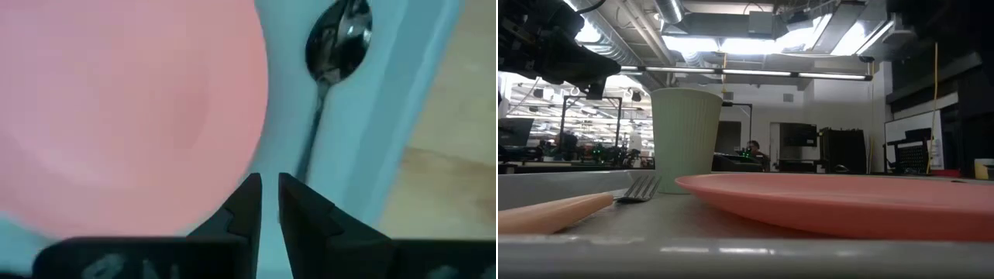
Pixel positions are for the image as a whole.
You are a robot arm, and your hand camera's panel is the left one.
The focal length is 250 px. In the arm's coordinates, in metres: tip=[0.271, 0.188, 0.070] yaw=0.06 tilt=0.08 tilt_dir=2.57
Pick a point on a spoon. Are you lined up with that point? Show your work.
Spoon: pixel (339, 35)
Where the gripper would land: (269, 134)
Gap right in the picture ≈ 0.040 m
Gap up in the picture ≈ 0.065 m
Picture right, in the arm's axes = (cos(yaw), sin(yaw)) = (cos(0.06), sin(0.06)) = (0.998, 0.060)
Picture up, in the arm's axes = (-sin(yaw), cos(yaw)) = (-0.060, 0.998)
Move = gap right · picture right + gap up · picture up = 0.040 · (0.998, 0.060) + 0.065 · (-0.060, 0.998) = (0.036, 0.067) m
New position = tip + move = (0.271, 0.188) + (0.036, 0.067) = (0.307, 0.255) m
Distance to move = √(0.036² + 0.067²) = 0.076 m
Lined up (within 0.02 m)? 0.076 ≥ 0.02, so no
